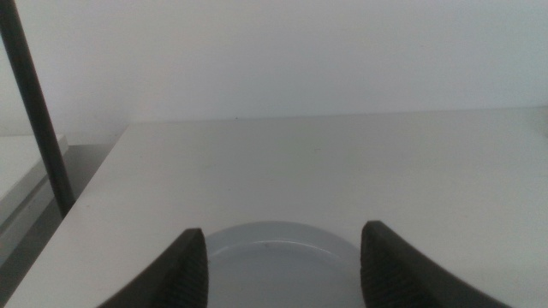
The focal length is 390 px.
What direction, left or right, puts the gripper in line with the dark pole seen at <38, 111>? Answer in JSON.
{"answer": "left"}
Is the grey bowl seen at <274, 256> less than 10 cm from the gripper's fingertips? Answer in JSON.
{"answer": false}
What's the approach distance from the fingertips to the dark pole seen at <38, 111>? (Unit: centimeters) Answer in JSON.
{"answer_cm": 28.8}
